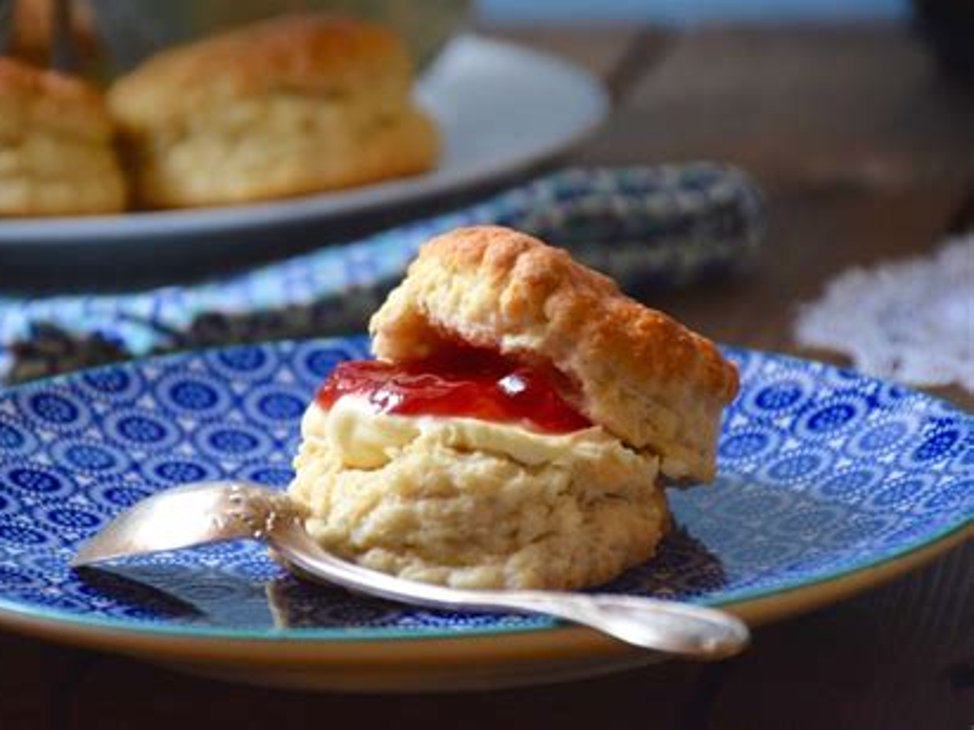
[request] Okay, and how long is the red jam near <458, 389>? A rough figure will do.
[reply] 51 millimetres
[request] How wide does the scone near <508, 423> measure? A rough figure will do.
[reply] 69 millimetres
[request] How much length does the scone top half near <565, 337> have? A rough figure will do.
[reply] 65 millimetres
